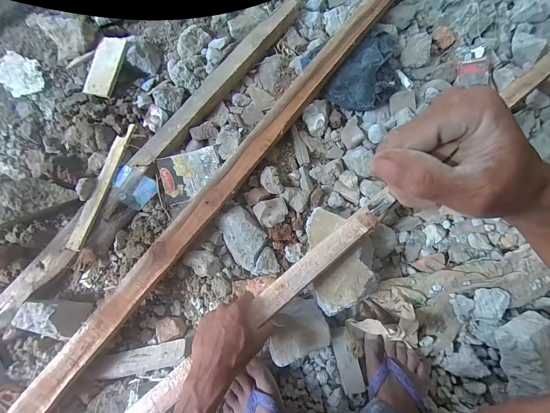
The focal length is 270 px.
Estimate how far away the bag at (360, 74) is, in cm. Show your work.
Edges: (396, 39), (342, 108)
Physical size ≈ 21.4 cm
Apparent size = √((396 - 342)² + (108 - 39)²) = 88 px
Depth = focal length × physical size / apparent size = 270 × 21.4 / 88 = 65.7 cm
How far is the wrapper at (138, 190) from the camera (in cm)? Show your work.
Edges: (119, 170), (149, 201)
Physical size ≈ 9.6 cm
Apparent size = √((149 - 119)² + (201 - 170)²) = 43 px
Depth = focal length × physical size / apparent size = 270 × 9.6 / 43 = 60.3 cm
